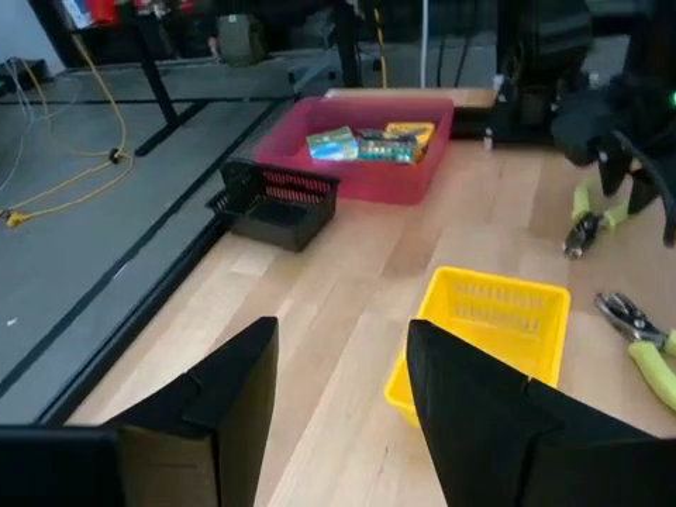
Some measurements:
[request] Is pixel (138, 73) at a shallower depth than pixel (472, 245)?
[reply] No.
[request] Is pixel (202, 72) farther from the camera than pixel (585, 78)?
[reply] Yes.
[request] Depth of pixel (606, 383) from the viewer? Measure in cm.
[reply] 39.9 cm.
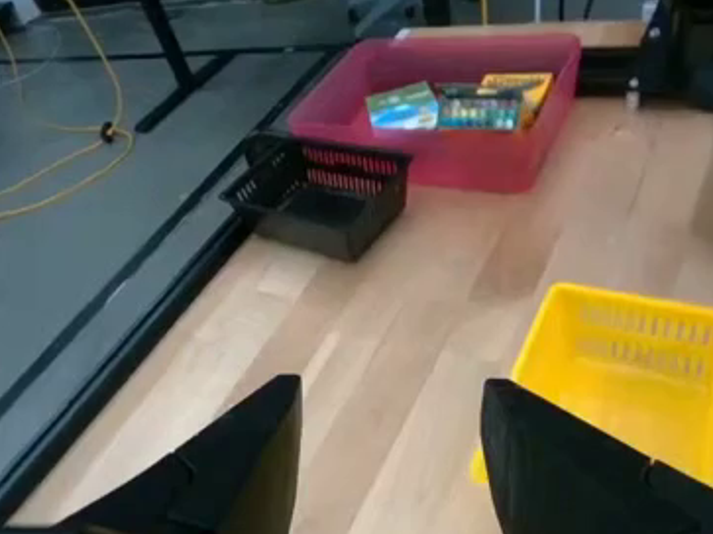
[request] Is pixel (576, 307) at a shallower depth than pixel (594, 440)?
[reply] No.
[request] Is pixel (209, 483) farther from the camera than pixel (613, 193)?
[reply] No.
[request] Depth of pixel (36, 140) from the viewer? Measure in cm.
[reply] 322.0 cm.
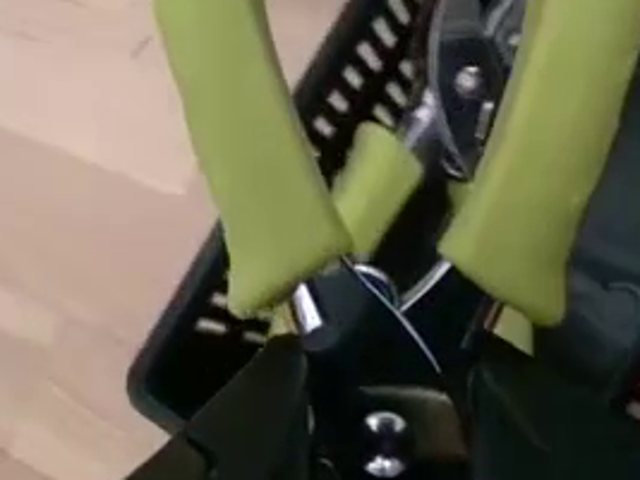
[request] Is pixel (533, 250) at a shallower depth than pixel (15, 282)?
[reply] Yes.
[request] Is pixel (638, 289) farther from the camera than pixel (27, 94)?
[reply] No.
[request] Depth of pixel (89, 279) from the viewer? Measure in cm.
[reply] 24.3 cm.
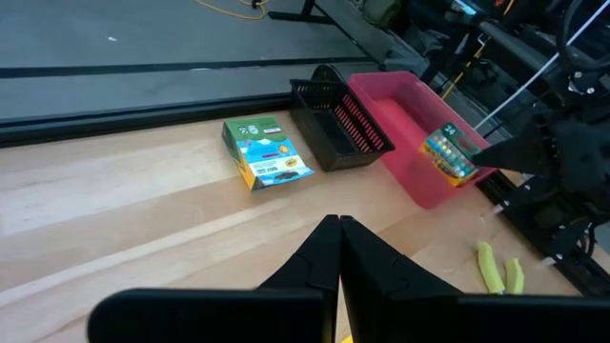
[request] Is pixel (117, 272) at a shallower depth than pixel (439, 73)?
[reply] Yes.
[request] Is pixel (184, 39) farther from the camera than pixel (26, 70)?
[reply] Yes.
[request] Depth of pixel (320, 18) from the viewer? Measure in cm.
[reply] 310.5 cm.
